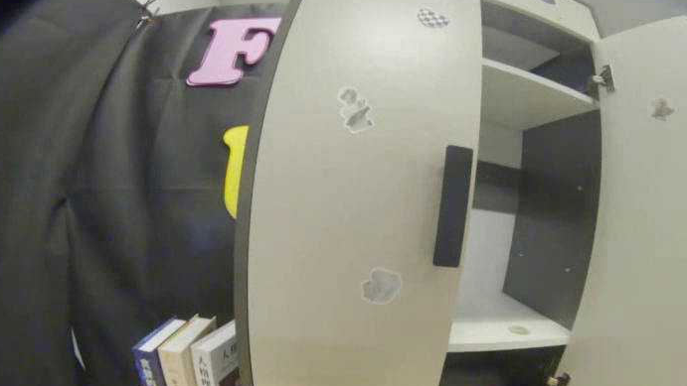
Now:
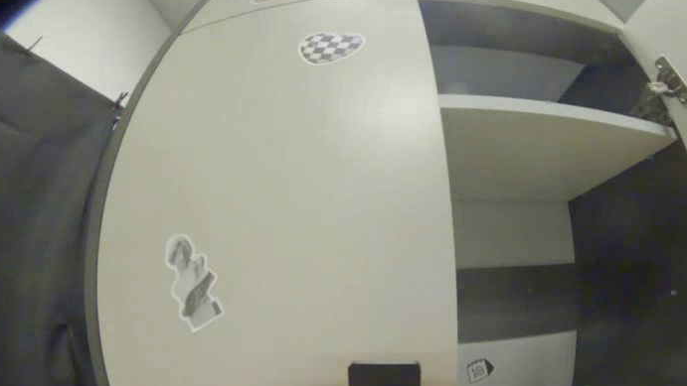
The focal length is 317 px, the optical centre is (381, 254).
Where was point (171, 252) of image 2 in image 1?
[342, 94]
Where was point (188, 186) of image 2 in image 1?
[355, 67]
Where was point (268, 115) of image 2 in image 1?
[403, 46]
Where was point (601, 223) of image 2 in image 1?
[540, 147]
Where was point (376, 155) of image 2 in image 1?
[453, 78]
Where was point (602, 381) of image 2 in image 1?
[532, 248]
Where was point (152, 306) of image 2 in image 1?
[322, 122]
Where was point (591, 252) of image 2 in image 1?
[530, 164]
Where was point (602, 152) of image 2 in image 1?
[554, 107]
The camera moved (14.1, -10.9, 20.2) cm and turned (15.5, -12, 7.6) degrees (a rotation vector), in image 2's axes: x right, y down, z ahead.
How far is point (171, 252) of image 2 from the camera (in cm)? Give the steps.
Same point in image 1: (342, 94)
Lens distortion: too large to triangulate
Depth by eye ~ 17.0 cm
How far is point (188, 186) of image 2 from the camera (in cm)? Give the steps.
Same point in image 1: (355, 67)
Lens distortion: too large to triangulate
Depth by eye ~ 17.5 cm
